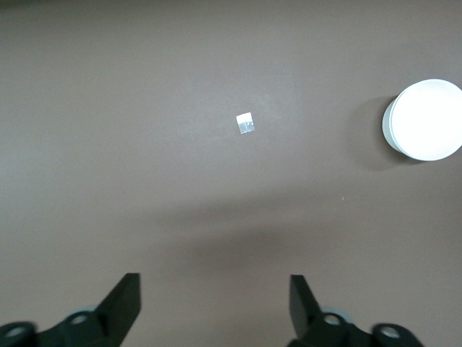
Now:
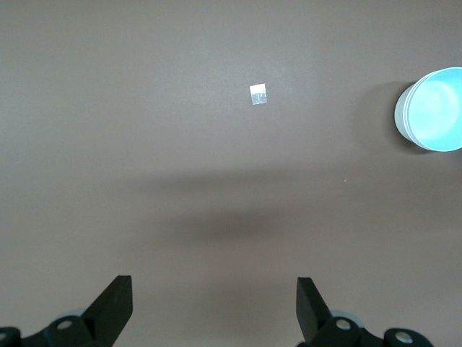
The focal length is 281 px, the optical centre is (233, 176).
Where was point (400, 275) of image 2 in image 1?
[415, 292]
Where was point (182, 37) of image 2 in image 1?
[167, 78]
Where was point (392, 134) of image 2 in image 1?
[383, 147]
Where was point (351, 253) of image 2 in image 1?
[359, 273]
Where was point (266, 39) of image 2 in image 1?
[246, 70]
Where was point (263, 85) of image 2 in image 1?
[249, 114]
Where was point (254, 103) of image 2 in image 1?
[242, 131]
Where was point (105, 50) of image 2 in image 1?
[96, 98]
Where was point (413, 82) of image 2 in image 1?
[397, 95]
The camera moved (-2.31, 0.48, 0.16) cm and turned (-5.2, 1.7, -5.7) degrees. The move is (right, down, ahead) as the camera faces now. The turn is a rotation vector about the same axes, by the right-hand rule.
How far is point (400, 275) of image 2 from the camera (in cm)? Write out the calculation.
Match in image 1: (415, 292)
Lens distortion: small
Corrected for the turn = (415, 292) rotated by (5.2, -1.7, 5.7) degrees = (387, 277)
Shift in x = 387 − 400 = -13 px
Pixels from centre = 387 − 233 = 154 px
Depth = (focal length × move right − pixels from centre × move ahead) ÷ shift = (281 × (-2.31) − 154 × 0.16) ÷ (-13) = (-649.11 − 24.64) ÷ (-13) = -673.75 ÷ (-13) = 51.8 cm
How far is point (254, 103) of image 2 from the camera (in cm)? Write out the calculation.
Match in image 1: (242, 131)
Lens distortion: small
Corrected for the turn = (242, 131) rotated by (5.2, -1.7, 5.7) degrees = (240, 105)
Shift in x = 240 − 254 = -14 px
Pixels from centre = 240 − 233 = 7 px
Depth = (focal length × move right − pixels from centre × move ahead) ÷ shift = (281 × (-2.31) − 7 × 0.16) ÷ (-14) = (-649.11 − 1.12) ÷ (-14) = -650.23 ÷ (-14) = 46.4 cm
